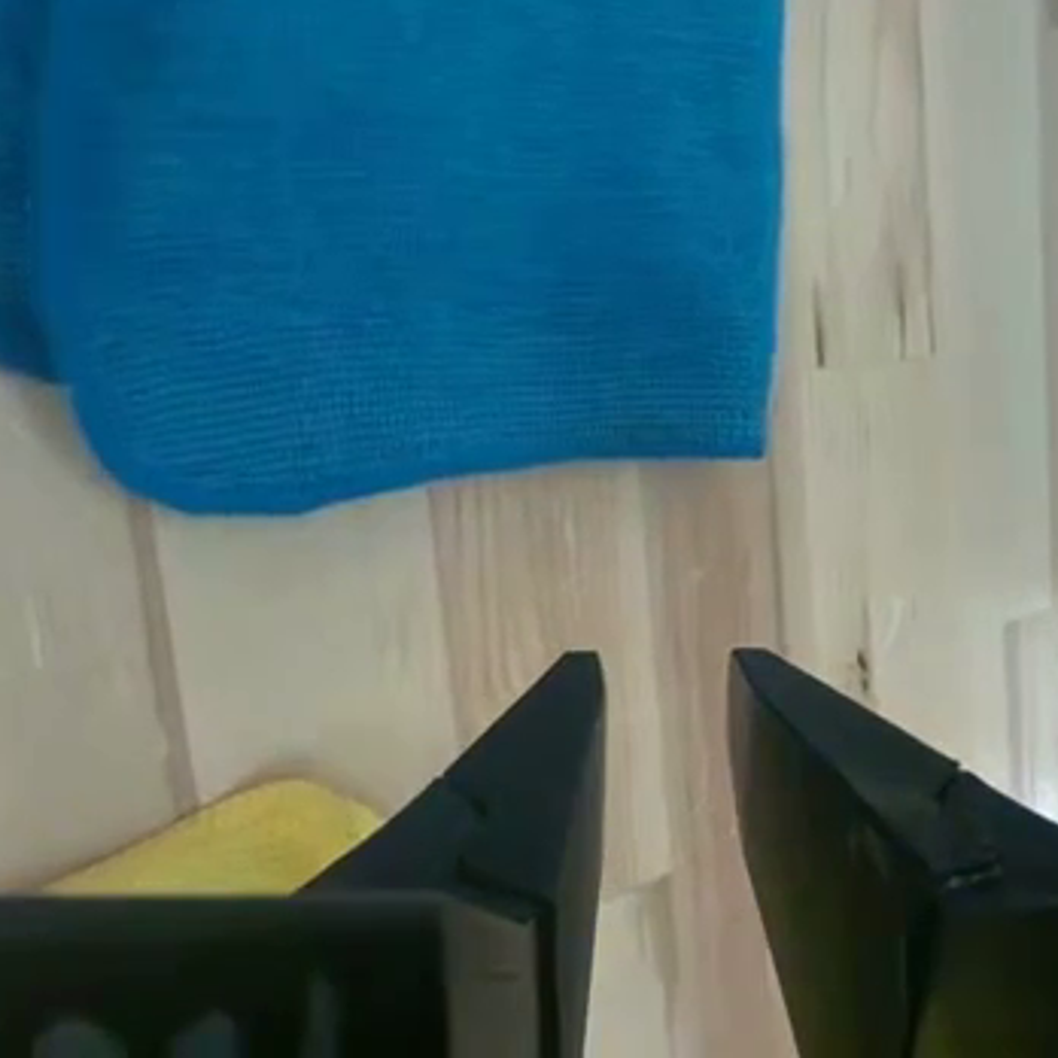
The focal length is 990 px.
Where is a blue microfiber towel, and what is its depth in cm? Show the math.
Position in the image: (414, 171)
Edges: (41, 238), (776, 238)
Size in the image = 776 − 41 = 735 px
True size ≈ 12.9 cm
Distance = focal length × true size ÷ size in the image = 990 × 12.9 ÷ 735 = 17.4 cm
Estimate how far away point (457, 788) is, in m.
0.072
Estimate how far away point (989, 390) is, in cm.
24.7
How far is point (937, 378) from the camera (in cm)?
23.7
